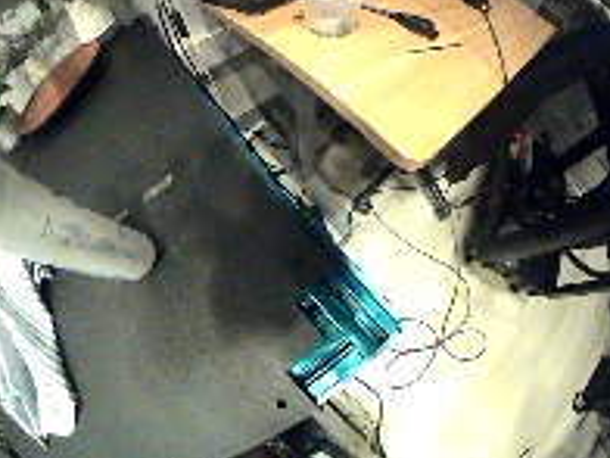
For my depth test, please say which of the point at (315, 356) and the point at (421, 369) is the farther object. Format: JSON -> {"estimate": "point at (421, 369)"}
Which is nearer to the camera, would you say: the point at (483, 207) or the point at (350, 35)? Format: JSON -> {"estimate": "point at (350, 35)"}
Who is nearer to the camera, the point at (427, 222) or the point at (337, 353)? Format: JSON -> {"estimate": "point at (337, 353)"}
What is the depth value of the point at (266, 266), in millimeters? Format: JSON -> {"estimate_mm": 215}
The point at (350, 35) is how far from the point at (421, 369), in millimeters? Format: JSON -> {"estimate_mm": 1184}
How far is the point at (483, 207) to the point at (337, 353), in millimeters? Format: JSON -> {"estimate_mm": 1235}
